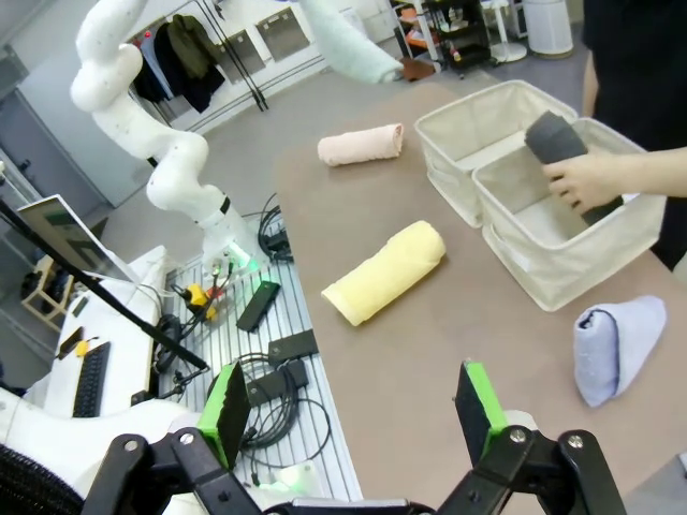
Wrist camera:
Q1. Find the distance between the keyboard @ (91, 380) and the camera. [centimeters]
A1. 95.0 cm

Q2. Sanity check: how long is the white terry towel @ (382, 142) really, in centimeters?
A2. 22.1 cm

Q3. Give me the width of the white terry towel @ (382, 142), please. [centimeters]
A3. 7.8 cm

